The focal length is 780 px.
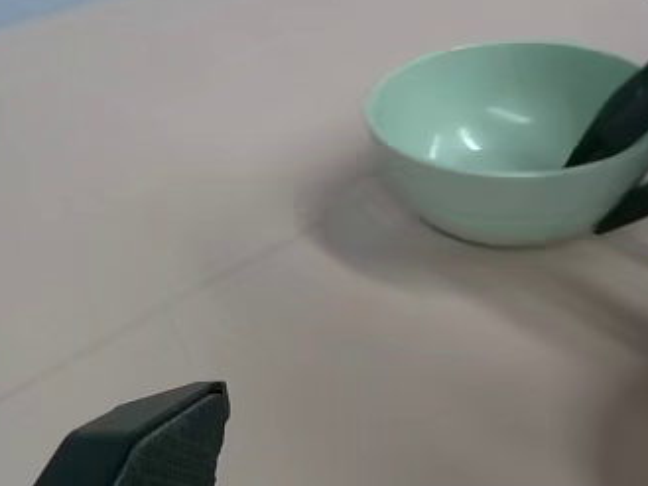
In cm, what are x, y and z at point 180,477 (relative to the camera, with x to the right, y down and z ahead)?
(-1.6, 2.6, 8.4)

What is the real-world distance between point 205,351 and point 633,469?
16.8 centimetres

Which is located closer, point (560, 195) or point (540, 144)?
point (560, 195)

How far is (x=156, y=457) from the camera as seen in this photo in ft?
0.256

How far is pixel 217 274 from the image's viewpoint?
0.353 metres

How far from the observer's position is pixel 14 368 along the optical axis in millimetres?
321

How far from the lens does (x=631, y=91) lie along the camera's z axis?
0.301 metres

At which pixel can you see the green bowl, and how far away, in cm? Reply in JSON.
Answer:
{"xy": [511, 128], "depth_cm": 40.0}

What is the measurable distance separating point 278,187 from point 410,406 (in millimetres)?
169

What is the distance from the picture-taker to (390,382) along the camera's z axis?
28.1 cm

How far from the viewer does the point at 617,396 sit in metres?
0.256

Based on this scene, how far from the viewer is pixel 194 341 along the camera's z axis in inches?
12.53

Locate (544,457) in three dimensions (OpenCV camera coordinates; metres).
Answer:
(0.071, 0.070, 0.240)

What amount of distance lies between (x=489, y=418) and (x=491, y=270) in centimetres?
8.4

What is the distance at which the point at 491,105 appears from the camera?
40.7 cm

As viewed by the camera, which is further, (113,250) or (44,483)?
(113,250)

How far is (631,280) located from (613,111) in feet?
0.225
